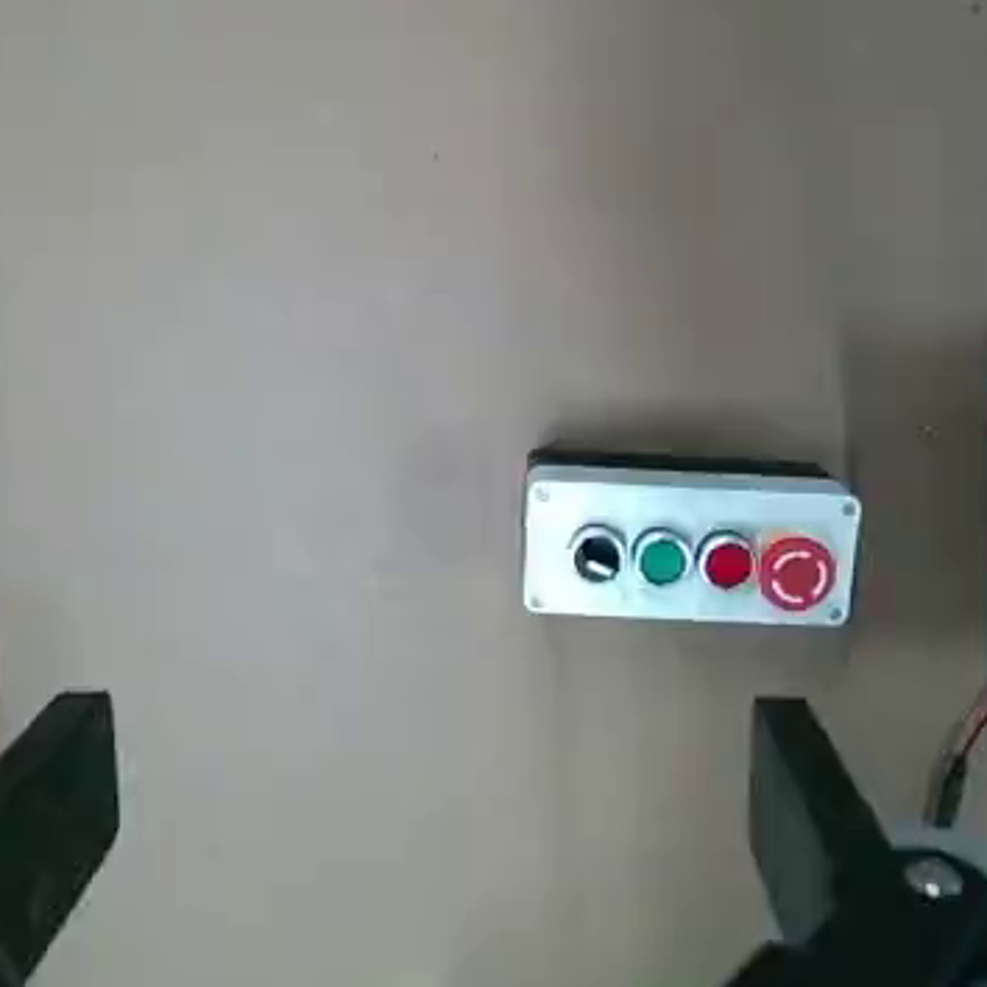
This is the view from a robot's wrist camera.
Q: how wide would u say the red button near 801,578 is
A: 3.6 cm.
